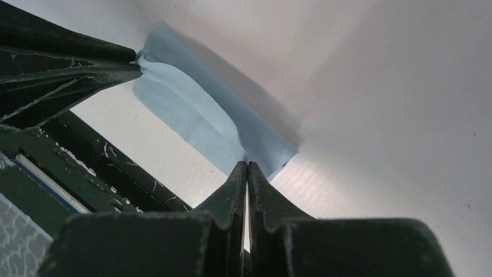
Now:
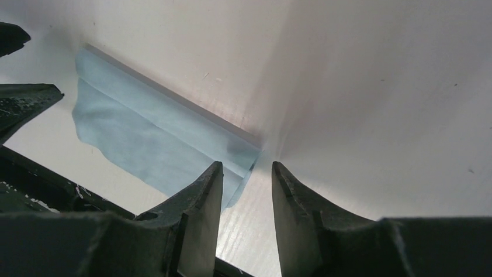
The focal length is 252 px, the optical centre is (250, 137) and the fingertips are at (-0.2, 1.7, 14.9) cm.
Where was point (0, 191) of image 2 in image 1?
[32, 134]
